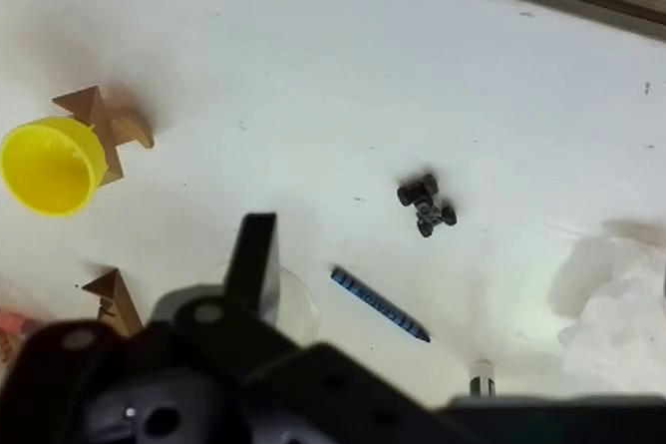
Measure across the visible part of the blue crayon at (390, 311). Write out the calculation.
True size ≈ 8.6 cm
Edges: (332, 270), (430, 339)
Apparent size = √((430 - 332)² + (339 - 270)²) = 120 px
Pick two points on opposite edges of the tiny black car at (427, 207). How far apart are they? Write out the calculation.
True size ≈ 3.2 cm
Edges: (412, 181), (437, 223)
Apparent size = √((437 - 412)² + (223 - 181)²) = 49 px
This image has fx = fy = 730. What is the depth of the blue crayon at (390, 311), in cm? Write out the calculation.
Depth = focal length · true size / apparent size = 730 · 8.6 / 120 = 52.3 cm
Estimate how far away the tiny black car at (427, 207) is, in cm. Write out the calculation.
Depth = focal length · true size / apparent size = 730 · 3.2 / 49 = 47.7 cm
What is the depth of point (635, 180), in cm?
45.5
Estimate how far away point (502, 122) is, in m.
0.454
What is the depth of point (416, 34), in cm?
44.2
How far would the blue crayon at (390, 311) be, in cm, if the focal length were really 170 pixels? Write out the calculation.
Depth = focal length · true size / apparent size = 170 · 8.6 / 120 = 12.2 cm
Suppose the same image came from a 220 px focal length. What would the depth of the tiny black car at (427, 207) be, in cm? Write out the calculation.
Depth = focal length · true size / apparent size = 220 · 3.2 / 49 = 14.4 cm
